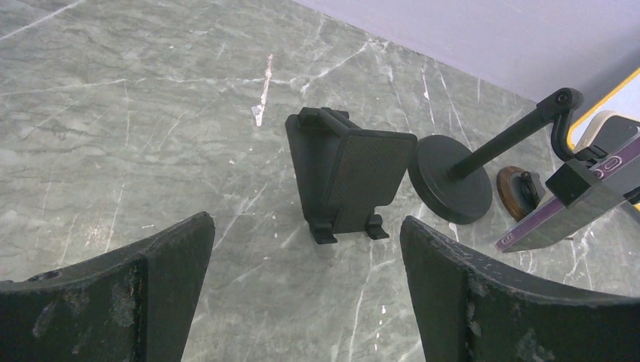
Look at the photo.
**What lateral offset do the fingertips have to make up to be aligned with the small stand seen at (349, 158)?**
right: 2.8 centimetres

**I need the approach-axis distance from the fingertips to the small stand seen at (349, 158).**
8.5 centimetres

